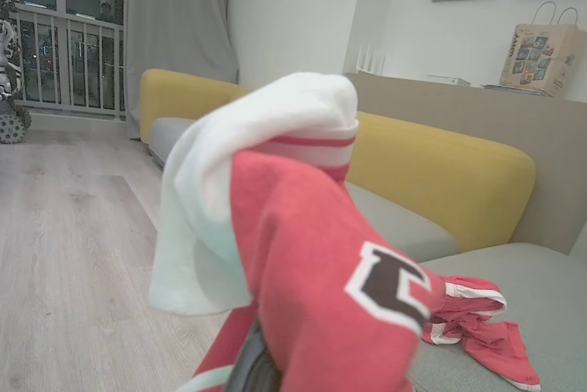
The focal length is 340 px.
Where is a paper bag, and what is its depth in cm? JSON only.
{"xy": [543, 47], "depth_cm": 140.1}
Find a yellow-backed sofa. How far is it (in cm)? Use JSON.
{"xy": [428, 166], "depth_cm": 136.6}
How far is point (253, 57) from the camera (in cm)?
303.9
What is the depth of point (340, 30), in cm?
217.8
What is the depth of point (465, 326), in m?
0.52
